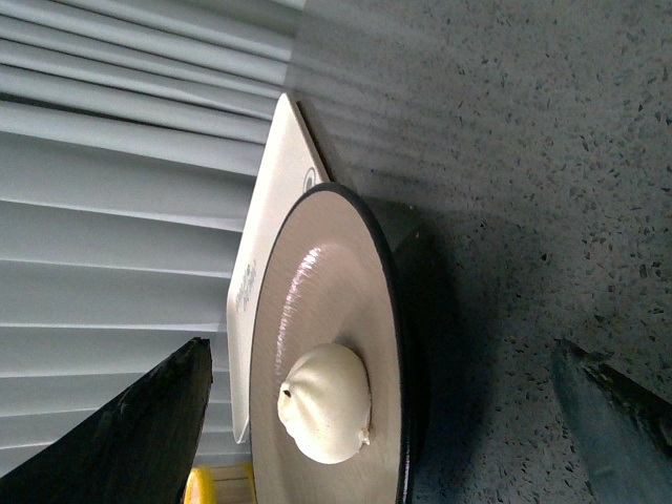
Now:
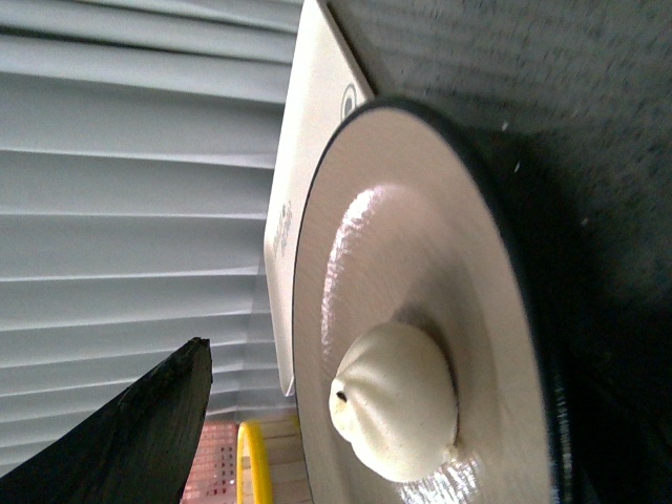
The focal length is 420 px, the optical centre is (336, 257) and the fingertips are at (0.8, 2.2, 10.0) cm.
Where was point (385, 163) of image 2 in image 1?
[328, 228]
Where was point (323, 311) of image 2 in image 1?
[278, 346]
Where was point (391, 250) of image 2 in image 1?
[332, 293]
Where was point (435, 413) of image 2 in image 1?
[353, 402]
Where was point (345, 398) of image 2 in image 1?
[290, 394]
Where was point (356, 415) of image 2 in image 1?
[297, 406]
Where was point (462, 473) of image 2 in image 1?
[371, 449]
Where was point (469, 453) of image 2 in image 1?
[377, 434]
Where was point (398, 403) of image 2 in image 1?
[327, 394]
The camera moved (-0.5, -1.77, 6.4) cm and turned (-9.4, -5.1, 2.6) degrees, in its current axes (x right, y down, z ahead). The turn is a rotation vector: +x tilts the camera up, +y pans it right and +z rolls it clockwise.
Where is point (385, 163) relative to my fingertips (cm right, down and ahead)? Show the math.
In image 1: (328, 228)
Lens distortion: small
With the camera's turn undone = (328, 228) rotated by (9.4, 5.1, -2.6) degrees = (363, 157)
Parallax in x = 363 - 385 = -22 px
Pixels from centre = 363 - 336 = 27 px
Depth = (focal length * move right - pixels from centre * move ahead) / parallax = (420 * (-0.5) - 27 * 6.4) / (-22) = (-210 - 172.8) / (-22) = -382.8 / (-22) = 17.4 cm
Right of the camera = (x - centre x) * depth / focal length = (385 - 336) * 17.4 / 420 = 2.0 cm
Down from the camera = (y - centre y) * depth / focal length = (163 - 257) * 17.4 / 420 = -3.9 cm
From the fingertips = (right, down, depth) - fingertips = (2.0, -3.9, 17.4) - (0.8, 2.2, 10.0) = (1.2, -6.1, 7.4) cm
Between the fingers? no
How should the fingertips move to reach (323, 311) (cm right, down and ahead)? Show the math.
In image 1: (278, 346)
Lens distortion: small
With the camera's turn undone = (278, 346) rotated by (9.4, 5.1, -2.6) degrees = (319, 277)
Parallax in y = 277 - 311 = -34 px
Pixels from centre = 277 - 257 = 20 px
Depth = (focal length * move down - pixels from centre * move ahead) / parallax = (420 * (-1.77) - 20 * 6.4) / (-34) = (-743.4 - 128) / (-34) = -871.4 / (-34) = 25.6 cm
Right of the camera = (x - centre x) * depth / focal length = (323 - 336) * 25.6 / 420 = -0.8 cm
Down from the camera = (y - centre y) * depth / focal length = (311 - 257) * 25.6 / 420 = 3.3 cm
From the fingertips = (right, down, depth) - fingertips = (-0.8, 3.3, 25.6) - (0.8, 2.2, 10.0) = (-1.6, 1.1, 15.6) cm
Between the fingers? no
